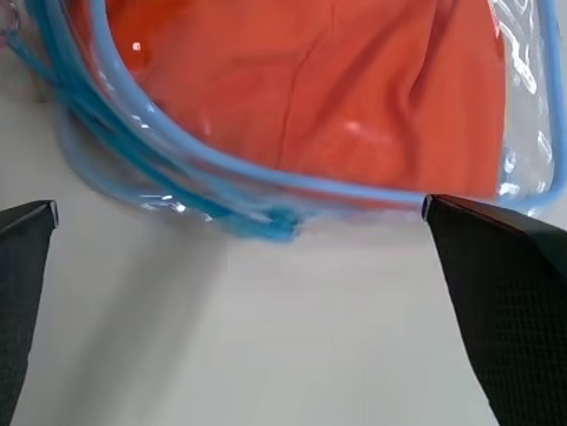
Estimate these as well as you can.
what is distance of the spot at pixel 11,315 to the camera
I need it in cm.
Approximately 7.7 centimetres.
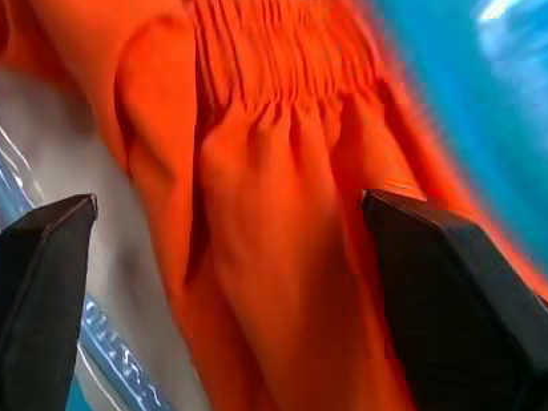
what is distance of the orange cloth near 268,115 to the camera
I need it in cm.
Approximately 11.2 centimetres.
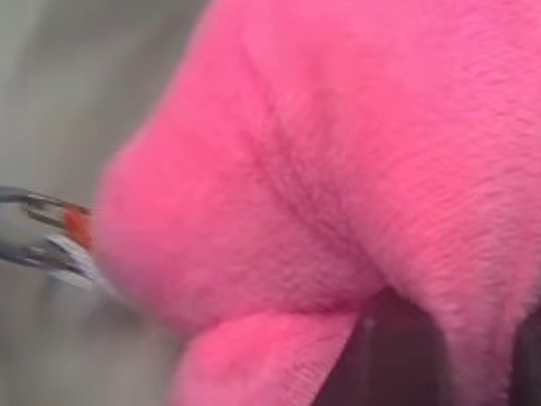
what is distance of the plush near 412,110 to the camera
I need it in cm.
Approximately 8.3 centimetres.
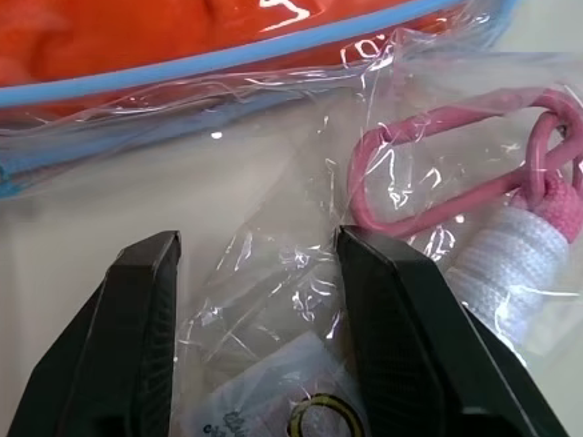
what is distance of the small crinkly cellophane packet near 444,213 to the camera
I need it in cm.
Approximately 10.1 centimetres.
